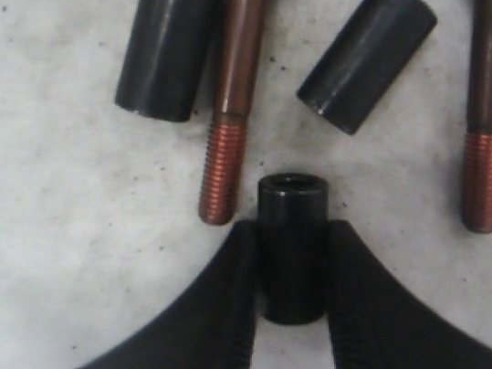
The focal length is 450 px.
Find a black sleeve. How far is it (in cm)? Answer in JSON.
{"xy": [292, 205], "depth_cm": 10.3}
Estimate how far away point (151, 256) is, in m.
0.120
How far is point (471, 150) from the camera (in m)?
0.114
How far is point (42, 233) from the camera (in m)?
0.117
